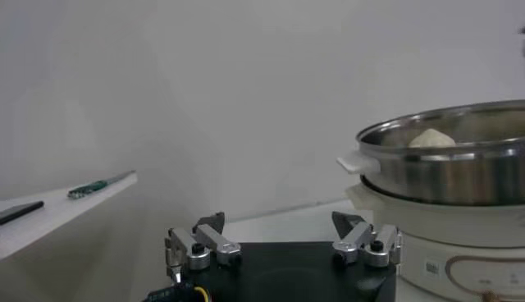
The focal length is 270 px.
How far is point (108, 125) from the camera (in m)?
0.68
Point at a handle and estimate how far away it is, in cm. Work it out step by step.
Pixel: (356, 162)
Opposite edges: (338, 162), (378, 162)
Size in pixels = 378 − 338 = 40 px
Real size ≈ 6.3 cm
Distance from the camera = focal length × real size ÷ size in pixels = 270 × 6.3 ÷ 40 = 42.5 cm
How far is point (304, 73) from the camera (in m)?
0.68
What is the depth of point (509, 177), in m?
0.28
